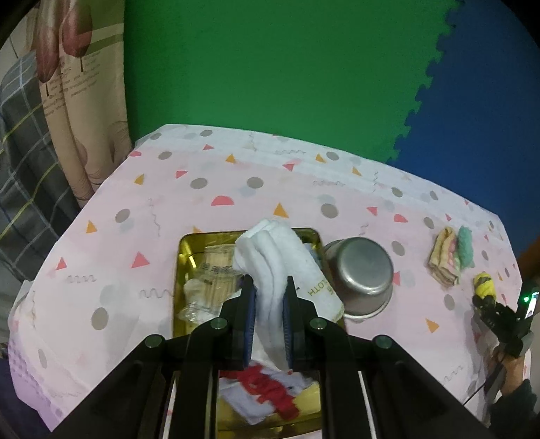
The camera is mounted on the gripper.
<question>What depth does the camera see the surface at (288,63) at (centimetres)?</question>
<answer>39.1 centimeters</answer>
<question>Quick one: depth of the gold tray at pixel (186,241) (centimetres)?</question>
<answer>25.7 centimeters</answer>
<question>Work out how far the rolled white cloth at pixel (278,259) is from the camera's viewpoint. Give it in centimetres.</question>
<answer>12.6 centimeters</answer>
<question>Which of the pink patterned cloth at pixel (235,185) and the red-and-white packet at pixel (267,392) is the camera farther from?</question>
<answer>the pink patterned cloth</answer>
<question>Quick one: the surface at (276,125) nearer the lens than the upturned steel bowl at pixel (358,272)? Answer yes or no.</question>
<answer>no</answer>
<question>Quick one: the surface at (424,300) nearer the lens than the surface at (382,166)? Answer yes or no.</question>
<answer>yes</answer>
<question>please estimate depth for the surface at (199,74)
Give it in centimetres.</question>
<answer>43.9 centimeters</answer>
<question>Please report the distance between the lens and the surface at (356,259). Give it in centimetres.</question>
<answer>26.6 centimeters</answer>
